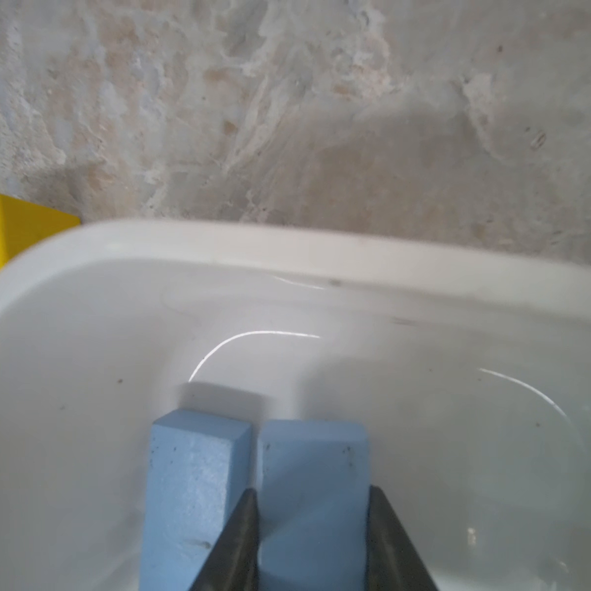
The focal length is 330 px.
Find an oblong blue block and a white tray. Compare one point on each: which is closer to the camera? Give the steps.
Oblong blue block: pixel (311, 450), depth ≈ 8.3 cm
White tray: pixel (311, 246), depth ≈ 4.4 cm
Compare the depths: 4.4 < 8.3
Closer to the camera: white tray
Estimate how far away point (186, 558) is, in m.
0.101
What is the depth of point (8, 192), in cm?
13.6
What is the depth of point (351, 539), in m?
0.080
